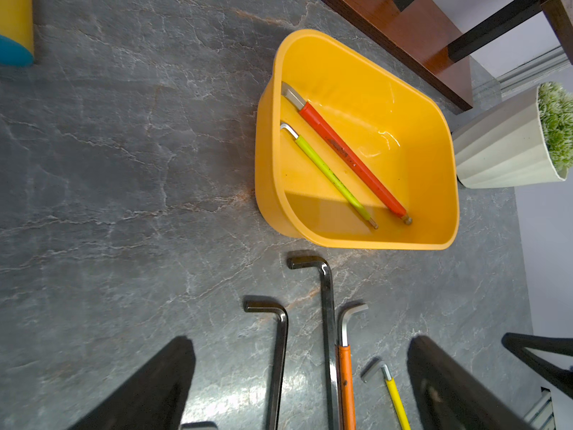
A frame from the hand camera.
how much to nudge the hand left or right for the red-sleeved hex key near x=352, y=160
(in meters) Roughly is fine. right: 0.06
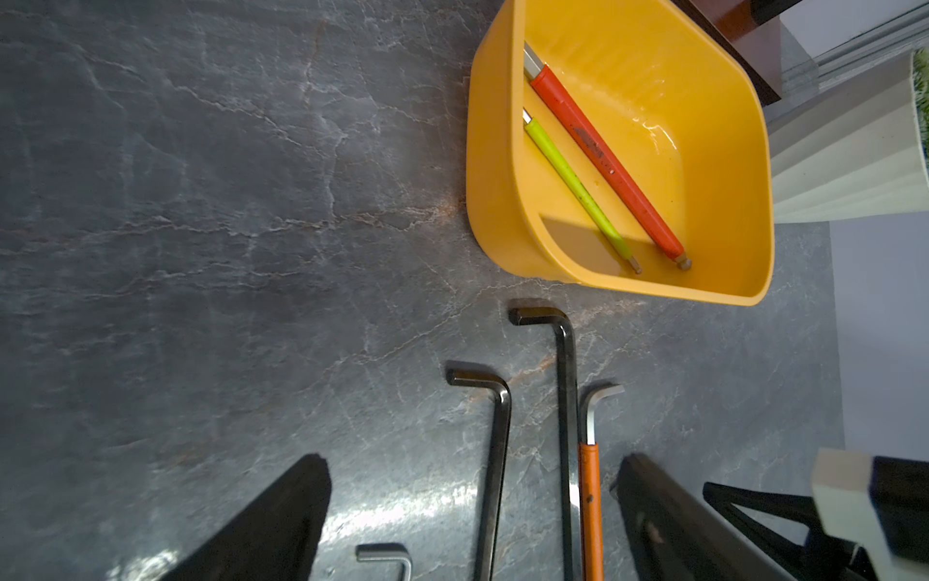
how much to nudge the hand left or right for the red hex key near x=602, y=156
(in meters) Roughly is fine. right: 0.10
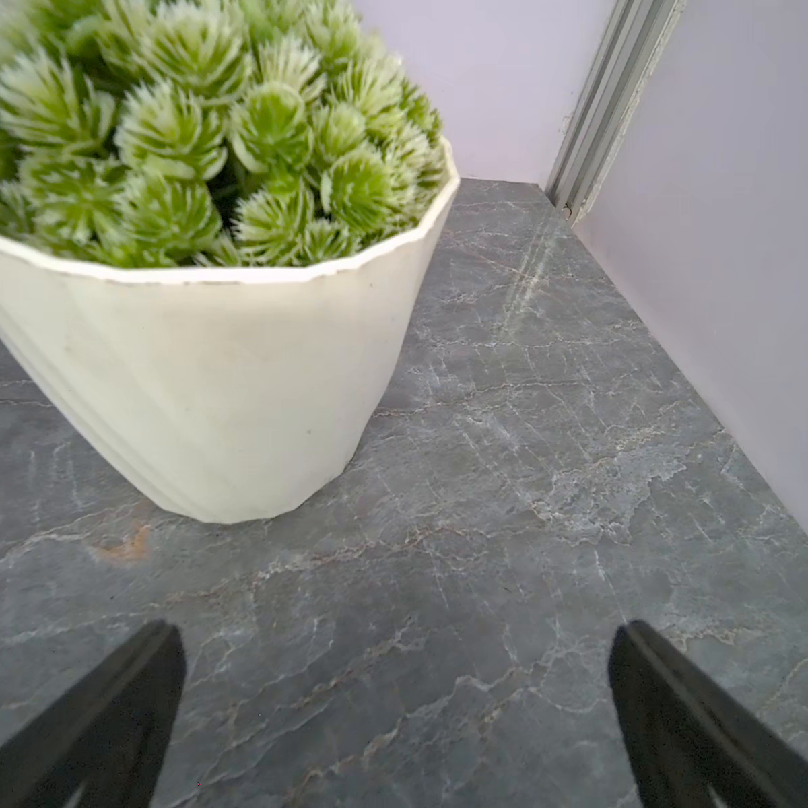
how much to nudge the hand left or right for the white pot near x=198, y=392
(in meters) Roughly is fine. left: 0.05
